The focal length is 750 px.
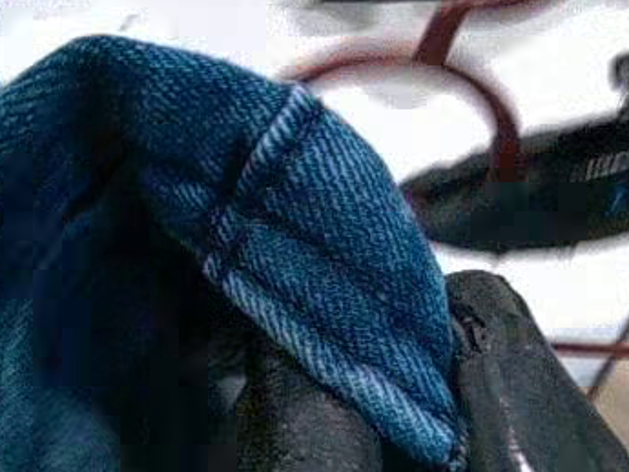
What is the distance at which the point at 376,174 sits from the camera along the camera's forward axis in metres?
0.072

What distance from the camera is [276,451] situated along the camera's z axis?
61mm

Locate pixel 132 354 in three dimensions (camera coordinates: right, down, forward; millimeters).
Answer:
(-22, 14, 89)

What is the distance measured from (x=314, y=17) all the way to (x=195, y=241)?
0.592 m

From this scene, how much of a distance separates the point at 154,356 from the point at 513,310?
0.142ft

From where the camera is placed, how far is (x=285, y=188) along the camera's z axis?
0.225ft

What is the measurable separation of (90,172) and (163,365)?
1.09 inches

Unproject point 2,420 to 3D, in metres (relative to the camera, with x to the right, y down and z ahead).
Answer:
(-0.032, 0.019, 0.076)

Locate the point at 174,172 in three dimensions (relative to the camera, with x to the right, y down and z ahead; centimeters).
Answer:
(-1.4, -0.6, 7.2)

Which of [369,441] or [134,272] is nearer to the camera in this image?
[369,441]

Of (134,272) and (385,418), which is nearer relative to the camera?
(385,418)

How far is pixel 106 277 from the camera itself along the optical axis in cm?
8.5

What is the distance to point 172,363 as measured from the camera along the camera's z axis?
0.092 m

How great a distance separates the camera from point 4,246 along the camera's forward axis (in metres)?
0.073

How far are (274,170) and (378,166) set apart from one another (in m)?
0.011

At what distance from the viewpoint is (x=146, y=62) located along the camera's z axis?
0.232ft

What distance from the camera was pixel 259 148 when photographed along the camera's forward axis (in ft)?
0.224

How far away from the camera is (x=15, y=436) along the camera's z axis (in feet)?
0.254

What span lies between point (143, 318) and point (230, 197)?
26 mm
